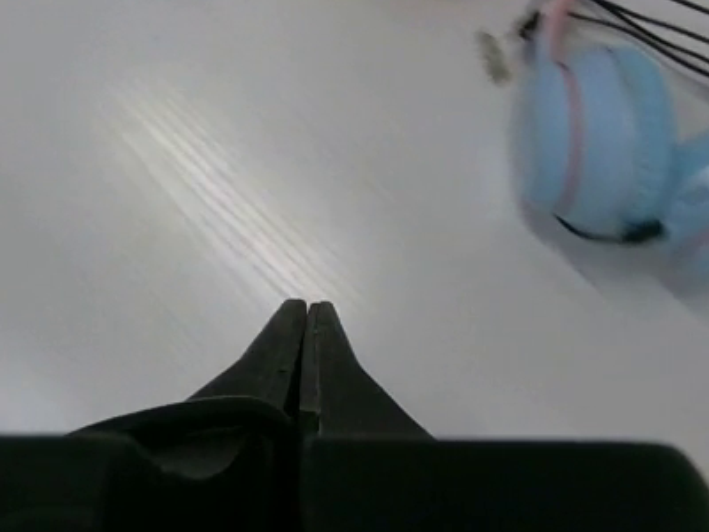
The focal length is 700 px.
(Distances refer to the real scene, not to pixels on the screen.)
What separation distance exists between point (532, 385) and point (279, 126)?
0.599ft

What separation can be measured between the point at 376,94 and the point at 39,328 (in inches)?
8.27

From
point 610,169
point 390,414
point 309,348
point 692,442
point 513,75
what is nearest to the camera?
point 390,414

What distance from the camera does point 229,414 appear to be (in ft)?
0.282

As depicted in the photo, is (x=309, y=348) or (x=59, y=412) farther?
(x=59, y=412)

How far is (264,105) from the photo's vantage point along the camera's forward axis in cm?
36.4

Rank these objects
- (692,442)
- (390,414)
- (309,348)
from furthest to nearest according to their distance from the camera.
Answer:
(692,442) → (309,348) → (390,414)

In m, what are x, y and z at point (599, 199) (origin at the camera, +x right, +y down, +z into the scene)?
(0.103, -0.028, 0.293)

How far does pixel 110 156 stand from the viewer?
0.360 m

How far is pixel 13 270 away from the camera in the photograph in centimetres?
35.1

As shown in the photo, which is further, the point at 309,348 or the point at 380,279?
the point at 380,279

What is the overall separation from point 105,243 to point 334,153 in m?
0.126

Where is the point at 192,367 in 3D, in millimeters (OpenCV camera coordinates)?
(-80, 50, 343)

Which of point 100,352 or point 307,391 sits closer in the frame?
point 307,391

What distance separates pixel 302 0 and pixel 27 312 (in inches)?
8.62

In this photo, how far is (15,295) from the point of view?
34.9 cm

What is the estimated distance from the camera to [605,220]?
0.978 feet

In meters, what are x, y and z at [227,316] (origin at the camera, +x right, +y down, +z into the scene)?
(-0.063, 0.025, 0.347)

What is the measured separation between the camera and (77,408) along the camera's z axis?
0.340m

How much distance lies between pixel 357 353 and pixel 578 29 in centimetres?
20.1

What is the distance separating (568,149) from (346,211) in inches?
4.55

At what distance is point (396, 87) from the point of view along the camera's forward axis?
1.200ft

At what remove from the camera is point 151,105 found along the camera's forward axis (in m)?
0.364
